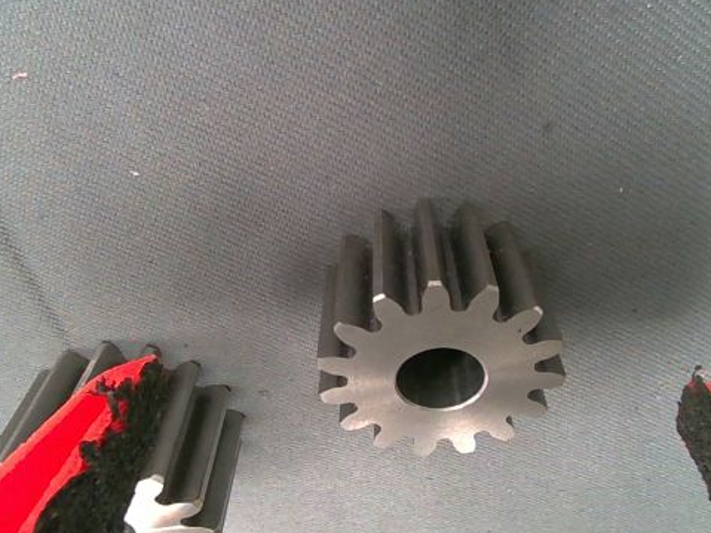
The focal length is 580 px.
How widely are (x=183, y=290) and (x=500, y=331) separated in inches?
2.59

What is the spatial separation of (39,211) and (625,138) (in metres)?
0.109

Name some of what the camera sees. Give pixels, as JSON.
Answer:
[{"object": "small spur gear", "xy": [437, 351]}]

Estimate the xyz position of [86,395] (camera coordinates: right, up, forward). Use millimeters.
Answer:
(-38, -18, 83)

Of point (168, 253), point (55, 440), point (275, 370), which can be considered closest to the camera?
point (55, 440)

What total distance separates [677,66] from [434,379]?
0.222 feet

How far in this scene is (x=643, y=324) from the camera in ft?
0.419

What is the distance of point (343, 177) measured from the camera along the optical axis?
4.15 inches

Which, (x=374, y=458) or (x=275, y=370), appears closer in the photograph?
(x=275, y=370)

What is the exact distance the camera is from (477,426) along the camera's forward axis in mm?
107

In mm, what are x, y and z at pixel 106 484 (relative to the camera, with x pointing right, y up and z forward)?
(-33, -29, 77)

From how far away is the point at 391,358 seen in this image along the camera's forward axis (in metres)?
0.096

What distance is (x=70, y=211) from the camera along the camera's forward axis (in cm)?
10.9

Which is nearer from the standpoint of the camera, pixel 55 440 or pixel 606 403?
pixel 55 440

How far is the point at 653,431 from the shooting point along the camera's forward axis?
5.96 inches

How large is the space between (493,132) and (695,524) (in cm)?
15.4

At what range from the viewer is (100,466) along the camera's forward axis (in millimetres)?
75

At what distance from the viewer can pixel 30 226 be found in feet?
0.366
